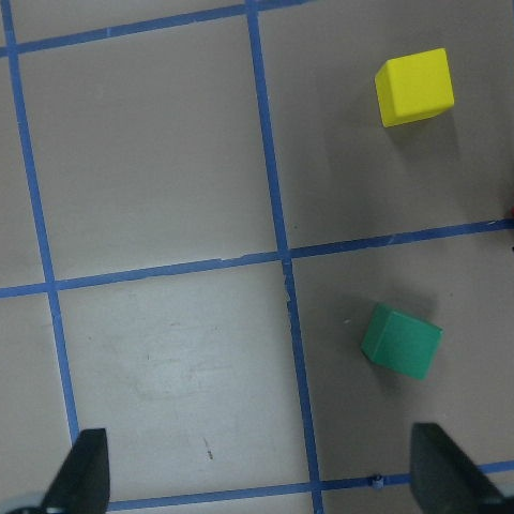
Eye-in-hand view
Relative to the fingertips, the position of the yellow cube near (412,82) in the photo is higher.
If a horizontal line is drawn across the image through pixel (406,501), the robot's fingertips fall above it.
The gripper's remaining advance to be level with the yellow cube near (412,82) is 27.9 cm.
